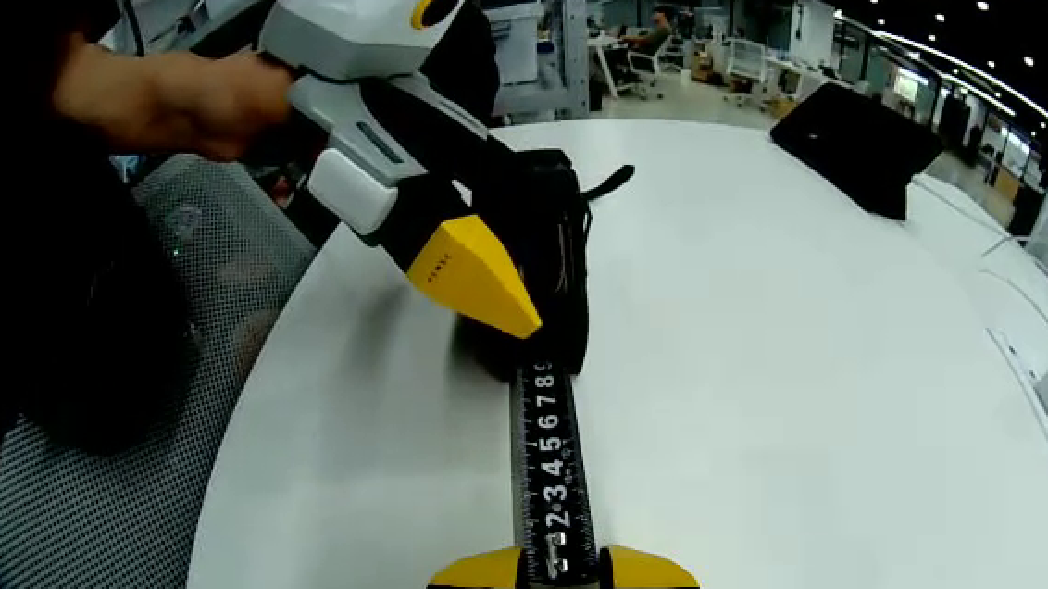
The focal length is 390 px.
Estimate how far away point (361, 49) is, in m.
0.102
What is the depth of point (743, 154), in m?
0.387
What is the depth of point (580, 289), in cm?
15.4
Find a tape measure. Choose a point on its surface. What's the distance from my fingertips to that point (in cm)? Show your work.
Where the fingertips would meet: pixel (577, 533), depth ≈ 12.5 cm
Tape measure: pixel (554, 530), depth ≈ 11.4 cm
Forward = object depth − fingertip depth = 11.4 − 12.5 = -1.1 cm
Right of the fingertips ≈ -0.7 cm
Down from the fingertips ≈ -0.7 cm
Distance = √(forward² + right² + down²) = √((-1.1)² + (-0.7)² + (-0.7)²) = 1.5 cm
